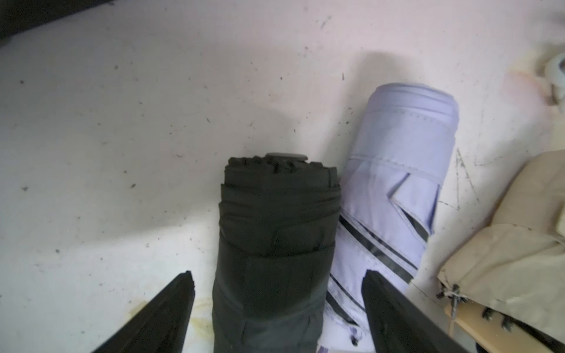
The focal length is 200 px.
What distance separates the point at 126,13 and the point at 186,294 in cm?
13.8

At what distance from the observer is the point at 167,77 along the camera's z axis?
0.372 feet

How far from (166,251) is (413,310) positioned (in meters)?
0.129

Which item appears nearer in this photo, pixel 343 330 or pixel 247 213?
pixel 247 213

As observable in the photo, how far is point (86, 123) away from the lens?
0.107 meters

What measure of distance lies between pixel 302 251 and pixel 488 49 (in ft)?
0.719

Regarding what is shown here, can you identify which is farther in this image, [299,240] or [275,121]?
[275,121]

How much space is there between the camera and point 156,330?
0.232 feet

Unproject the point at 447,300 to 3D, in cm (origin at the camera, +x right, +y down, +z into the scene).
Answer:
(15.4, 11.0, 18.1)

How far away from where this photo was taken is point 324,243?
0.322 feet

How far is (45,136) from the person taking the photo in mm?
104

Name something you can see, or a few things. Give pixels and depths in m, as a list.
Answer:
- lilac umbrella [403,158]: 0.109 m
- black umbrella [275,214]: 0.087 m

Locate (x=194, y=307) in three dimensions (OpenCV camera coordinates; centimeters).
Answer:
(-5.5, 8.4, 13.1)

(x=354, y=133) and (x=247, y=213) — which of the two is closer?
(x=247, y=213)

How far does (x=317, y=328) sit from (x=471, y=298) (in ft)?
0.386

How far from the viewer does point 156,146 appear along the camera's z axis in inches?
4.56

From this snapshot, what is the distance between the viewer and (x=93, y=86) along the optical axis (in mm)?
106

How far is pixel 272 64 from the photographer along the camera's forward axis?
126mm
